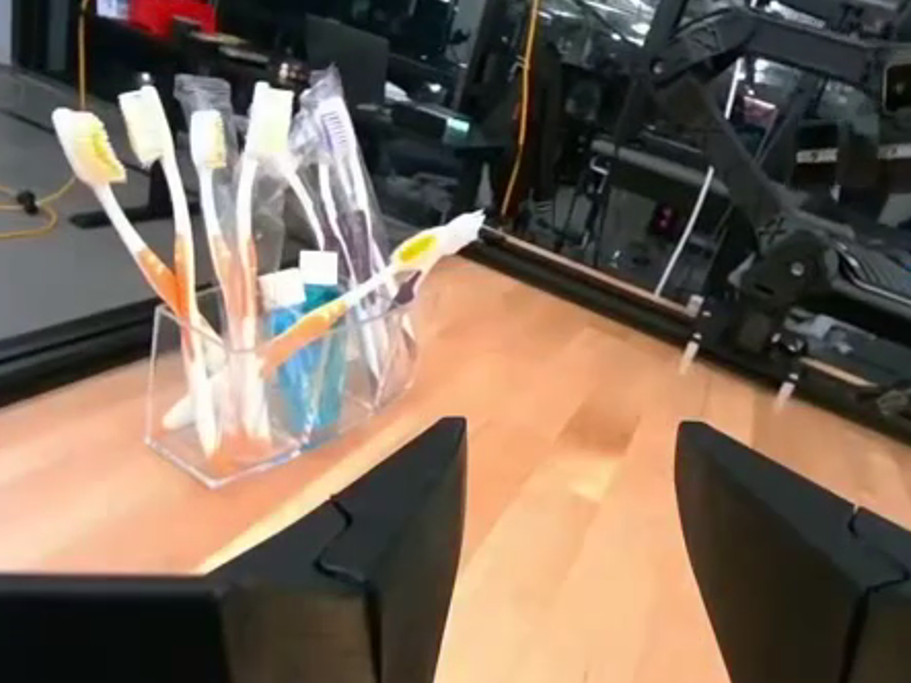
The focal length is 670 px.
the toothbrush at (142, 105) less than 7.8 inches from the end effector fingertips
(A) No
(B) Yes
A

